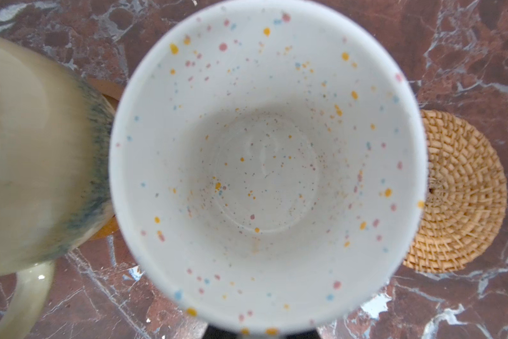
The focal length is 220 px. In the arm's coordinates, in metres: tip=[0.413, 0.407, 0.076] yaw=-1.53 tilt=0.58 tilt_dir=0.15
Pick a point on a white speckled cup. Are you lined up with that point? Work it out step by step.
White speckled cup: pixel (269, 155)
Where the gripper would land: (261, 251)
Gap right in the picture ≈ 0.006 m
Gap up in the picture ≈ 0.063 m
Picture right, in the arm's axes = (cos(yaw), sin(yaw)) = (cos(-1.53), sin(-1.53)) = (0.041, -0.999)
Picture up, in the arm's axes = (-sin(yaw), cos(yaw)) = (0.999, 0.041)
Move = gap right * picture right + gap up * picture up = 0.006 * (0.041, -0.999) + 0.063 * (0.999, 0.041) = (0.063, -0.003) m
Target = tip + move = (0.413, 0.407) + (0.063, -0.003) = (0.476, 0.404) m
Length of the move = sqrt(0.063^2 + (-0.003)^2) = 0.063 m
Lined up (within 0.02 m)? 0.063 >= 0.02, so no
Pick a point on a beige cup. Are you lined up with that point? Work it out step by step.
Beige cup: pixel (35, 119)
Where the gripper would land: (261, 251)
Gap right in the picture ≈ -0.079 m
Gap up in the picture ≈ 0.065 m
Picture right, in the arm's axes = (cos(yaw), sin(yaw)) = (cos(-1.53), sin(-1.53)) = (0.041, -0.999)
Picture up, in the arm's axes = (-sin(yaw), cos(yaw)) = (0.999, 0.041)
Move = gap right * picture right + gap up * picture up = -0.079 * (0.041, -0.999) + 0.065 * (0.999, 0.041) = (0.062, 0.082) m
Target = tip + move = (0.413, 0.407) + (0.062, 0.082) = (0.475, 0.489) m
Length of the move = sqrt(0.062^2 + 0.082^2) = 0.103 m
Lined up (within 0.02 m)? 0.103 >= 0.02, so no
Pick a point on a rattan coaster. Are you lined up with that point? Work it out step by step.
Rattan coaster: pixel (464, 212)
Where the gripper would land: (261, 251)
Gap right in the picture ≈ 0.143 m
Gap up in the picture ≈ 0.027 m
Picture right, in the arm's axes = (cos(yaw), sin(yaw)) = (cos(-1.53), sin(-1.53)) = (0.041, -0.999)
Picture up, in the arm's axes = (-sin(yaw), cos(yaw)) = (0.999, 0.041)
Move = gap right * picture right + gap up * picture up = 0.143 * (0.041, -0.999) + 0.027 * (0.999, 0.041) = (0.033, -0.142) m
Target = tip + move = (0.413, 0.407) + (0.033, -0.142) = (0.446, 0.265) m
Length of the move = sqrt(0.033^2 + (-0.142)^2) = 0.146 m
Lined up (within 0.02 m)? 0.146 >= 0.02, so no
